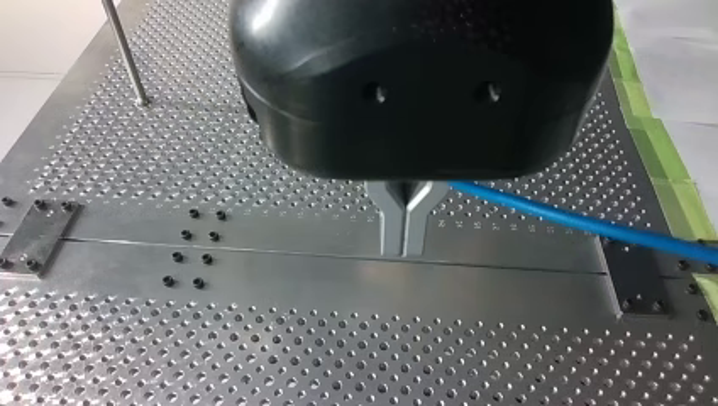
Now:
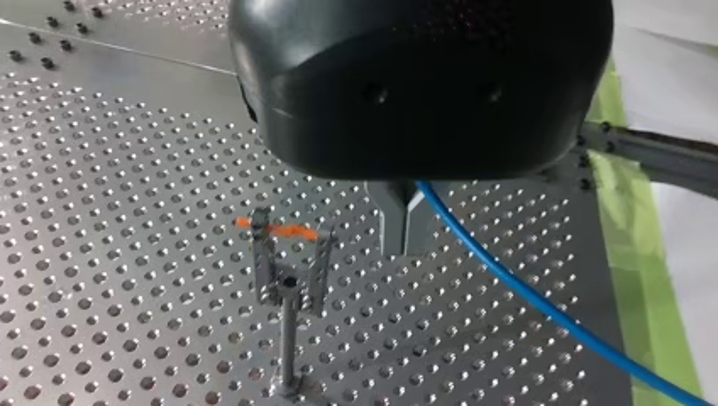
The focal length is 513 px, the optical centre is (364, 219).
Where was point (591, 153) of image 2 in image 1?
[697, 277]
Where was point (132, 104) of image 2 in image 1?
[285, 311]
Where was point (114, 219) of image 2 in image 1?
out of view
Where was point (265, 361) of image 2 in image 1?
out of view
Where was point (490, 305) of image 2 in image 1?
out of view
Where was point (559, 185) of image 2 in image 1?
[680, 320]
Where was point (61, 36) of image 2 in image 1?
[198, 249]
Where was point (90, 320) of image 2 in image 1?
out of view
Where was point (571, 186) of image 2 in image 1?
[691, 320]
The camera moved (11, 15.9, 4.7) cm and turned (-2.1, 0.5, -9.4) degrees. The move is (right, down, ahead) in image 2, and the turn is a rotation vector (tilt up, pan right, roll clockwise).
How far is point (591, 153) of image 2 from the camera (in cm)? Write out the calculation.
Match in image 1: (697, 277)
Lens distortion: small
Without the rotation = (697, 277) rotated by (2.1, -0.5, 9.4) degrees = (677, 310)
Shift in y = 310 - 153 = 157 px
Pixels from centre = 310 - 219 = 91 px
Depth = (focal length * move down - pixels from centre * move ahead) / shift = (513 * 15.9 - 91 * 4.7) / 157 = (8156.7 - 427.7) / 157 = 7729 / 157 = 49.2 cm
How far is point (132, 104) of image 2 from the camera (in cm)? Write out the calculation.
Match in image 1: (285, 311)
Lens distortion: small
Without the rotation = (285, 311) rotated by (2.1, -0.5, 9.4) degrees = (268, 278)
Shift in y = 278 - 104 = 174 px
Pixels from centre = 278 - 219 = 59 px
Depth = (focal length * move down - pixels from centre * move ahead) / shift = (513 * 15.9 - 59 * 4.7) / 174 = (8156.7 - 277.3) / 174 = 7879.4 / 174 = 45.3 cm
